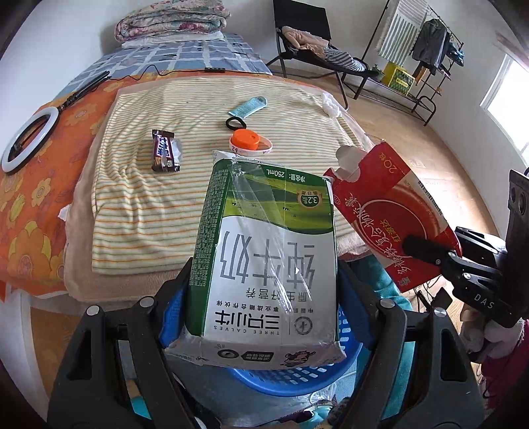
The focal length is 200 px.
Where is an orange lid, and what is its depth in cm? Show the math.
Location: (245, 139)
Edge pixels: (232, 135), (258, 143)
Apparent size = √((258 − 232)² + (143 − 135)²) = 27 px
Physical size ≈ 4.3 cm
Distance = focal length × physical size / apparent size = 200 × 4.3 / 27 = 31.9 cm
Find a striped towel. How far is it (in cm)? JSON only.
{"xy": [145, 212], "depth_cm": 22.8}
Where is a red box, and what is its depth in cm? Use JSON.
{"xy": [381, 197], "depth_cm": 15.8}
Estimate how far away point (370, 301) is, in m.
0.066
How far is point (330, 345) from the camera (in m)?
0.071
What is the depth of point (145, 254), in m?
0.199
